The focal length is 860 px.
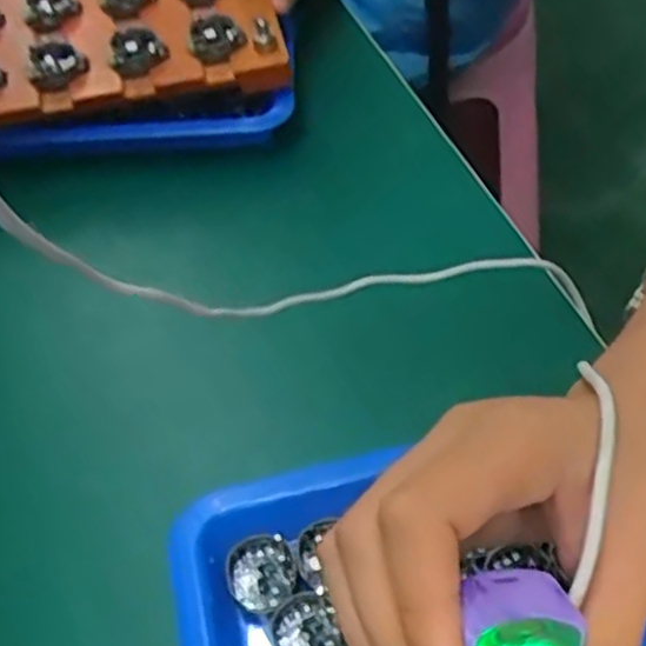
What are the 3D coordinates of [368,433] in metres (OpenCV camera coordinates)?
(0.024, 0.057, 0.435)

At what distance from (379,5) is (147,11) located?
415 millimetres

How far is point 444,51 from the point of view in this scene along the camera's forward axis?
2.982 ft

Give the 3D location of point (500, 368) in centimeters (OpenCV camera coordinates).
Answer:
(9.4, 2.4, 44.4)

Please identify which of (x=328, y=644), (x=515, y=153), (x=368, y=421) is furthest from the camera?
(x=515, y=153)

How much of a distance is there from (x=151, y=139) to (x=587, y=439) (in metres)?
0.327

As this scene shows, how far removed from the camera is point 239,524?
1.032 ft

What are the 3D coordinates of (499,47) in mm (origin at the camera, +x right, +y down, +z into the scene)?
(206, -315, 1006)

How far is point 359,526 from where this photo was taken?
195 mm

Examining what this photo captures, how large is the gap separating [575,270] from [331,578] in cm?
132.9

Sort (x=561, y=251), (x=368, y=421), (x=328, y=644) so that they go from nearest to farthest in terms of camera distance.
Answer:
(x=328, y=644), (x=368, y=421), (x=561, y=251)

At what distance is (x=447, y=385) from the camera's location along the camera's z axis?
44.1cm

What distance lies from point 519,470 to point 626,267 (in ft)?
4.529

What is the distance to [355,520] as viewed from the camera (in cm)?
19.6

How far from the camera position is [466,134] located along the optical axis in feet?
3.355

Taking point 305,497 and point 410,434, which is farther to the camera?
point 410,434

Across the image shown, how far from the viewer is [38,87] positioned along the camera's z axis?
1.452 ft

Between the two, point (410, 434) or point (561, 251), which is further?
point (561, 251)

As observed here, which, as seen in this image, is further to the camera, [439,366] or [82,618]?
[439,366]

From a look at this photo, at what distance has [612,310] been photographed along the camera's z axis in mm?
1429

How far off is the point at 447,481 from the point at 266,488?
14.5cm

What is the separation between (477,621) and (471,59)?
87.8cm

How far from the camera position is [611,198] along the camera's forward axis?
148.4 cm
